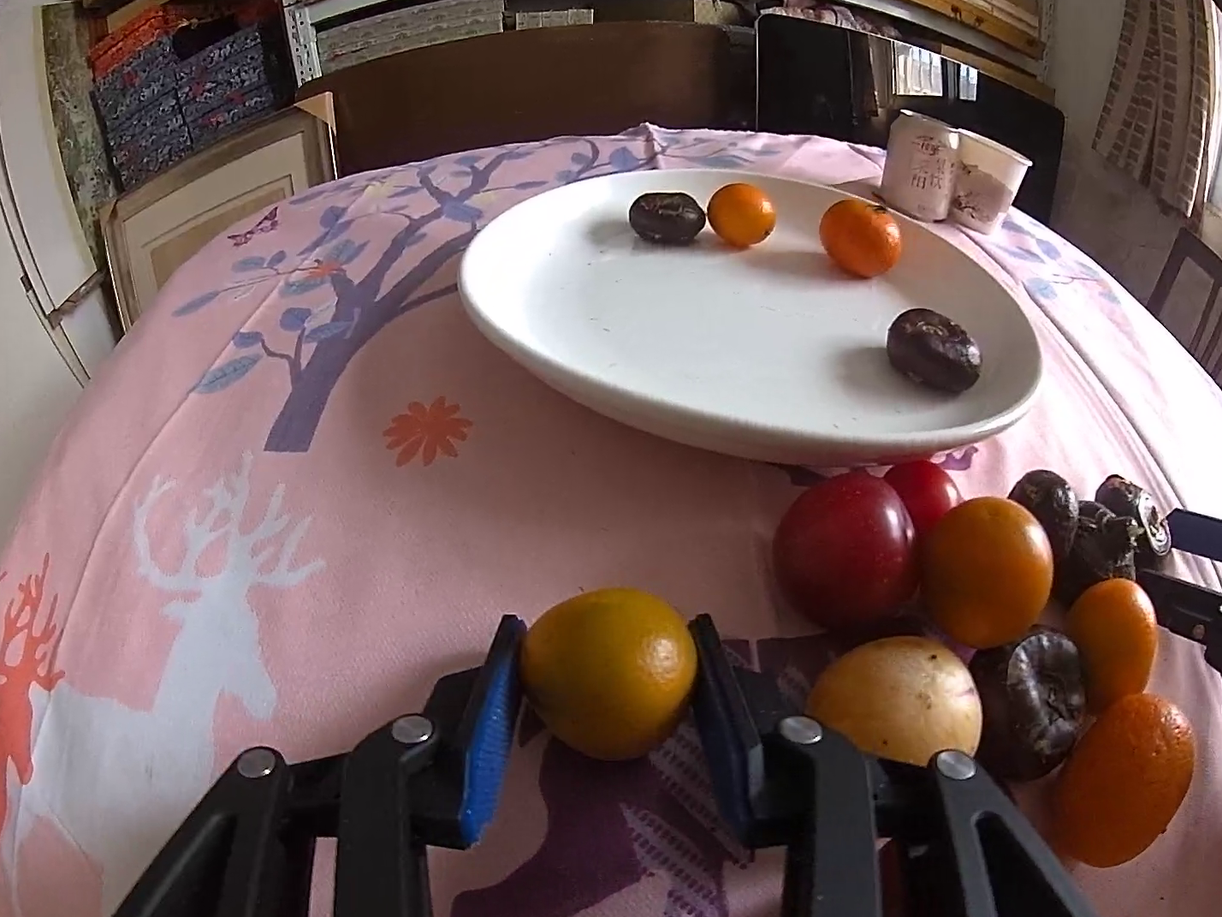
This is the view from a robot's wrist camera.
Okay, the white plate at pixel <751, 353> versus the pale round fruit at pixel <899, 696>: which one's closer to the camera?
pale round fruit
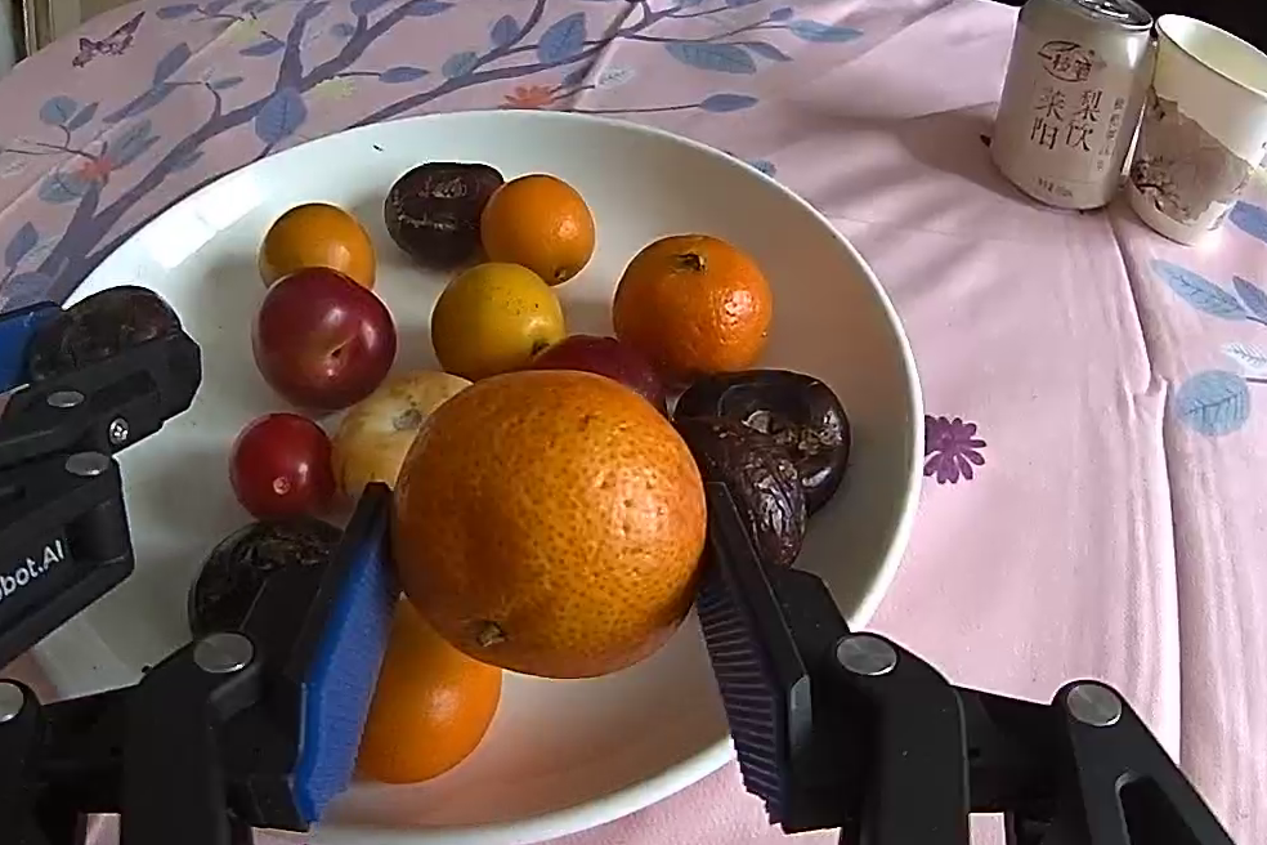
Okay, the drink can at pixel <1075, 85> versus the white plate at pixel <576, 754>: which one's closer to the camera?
white plate
